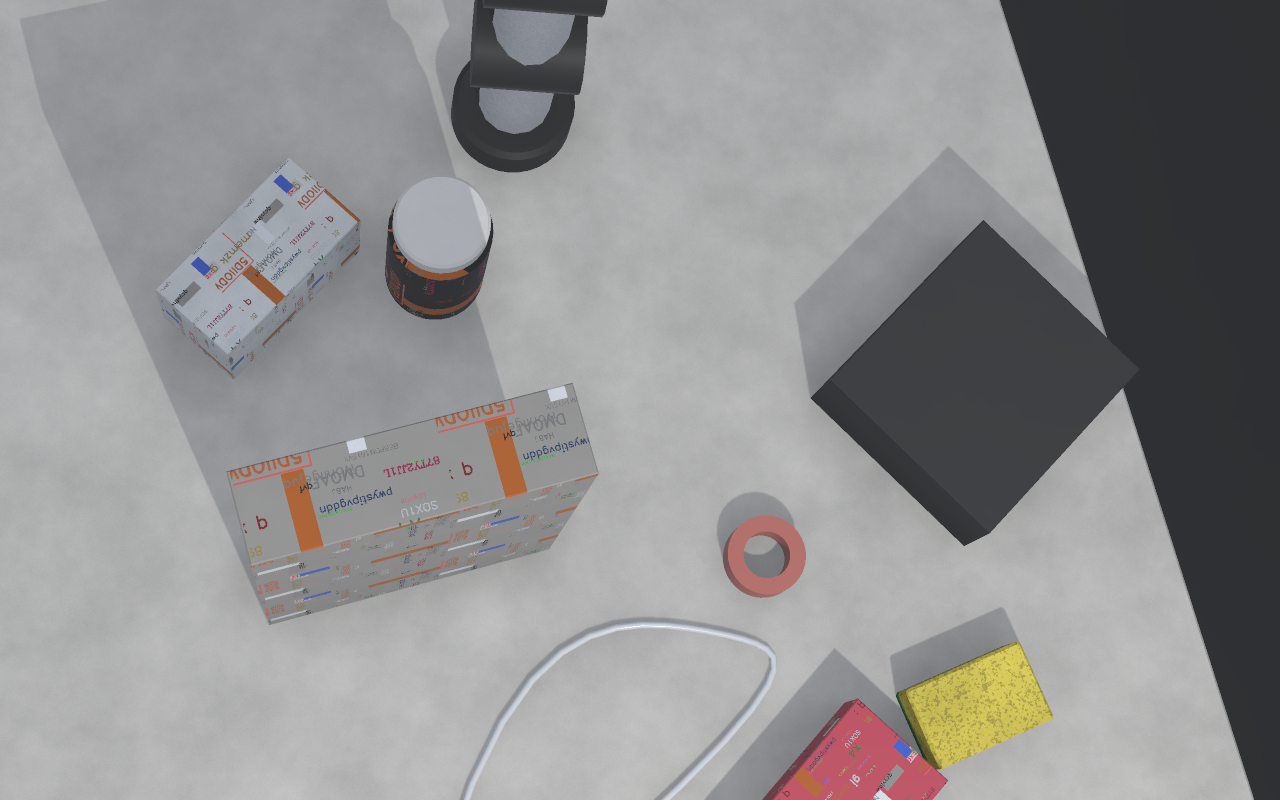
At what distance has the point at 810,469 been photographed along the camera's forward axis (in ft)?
4.810

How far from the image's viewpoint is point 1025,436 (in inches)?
56.17

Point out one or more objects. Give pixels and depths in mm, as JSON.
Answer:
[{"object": "sponge", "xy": [974, 706], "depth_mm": 1416}]

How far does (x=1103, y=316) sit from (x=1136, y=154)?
185mm

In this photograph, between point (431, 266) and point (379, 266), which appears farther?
point (379, 266)

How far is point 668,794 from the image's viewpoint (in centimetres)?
140.1

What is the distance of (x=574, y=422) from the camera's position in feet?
3.782

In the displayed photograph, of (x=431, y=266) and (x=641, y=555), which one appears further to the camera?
(x=641, y=555)

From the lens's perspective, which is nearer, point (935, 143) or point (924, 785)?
point (924, 785)

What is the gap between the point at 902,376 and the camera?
1424 millimetres

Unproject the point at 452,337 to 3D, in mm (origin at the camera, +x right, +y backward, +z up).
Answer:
(-129, -1451, 43)

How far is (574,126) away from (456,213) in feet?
0.617

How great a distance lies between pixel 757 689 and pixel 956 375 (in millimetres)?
251

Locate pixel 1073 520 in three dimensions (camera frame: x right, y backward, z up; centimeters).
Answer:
(30.4, -148.4, -8.5)

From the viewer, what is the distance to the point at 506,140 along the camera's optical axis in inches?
57.08

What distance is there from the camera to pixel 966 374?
56.32 inches

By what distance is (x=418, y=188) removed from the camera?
52.68 inches

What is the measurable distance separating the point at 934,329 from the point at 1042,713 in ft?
0.880
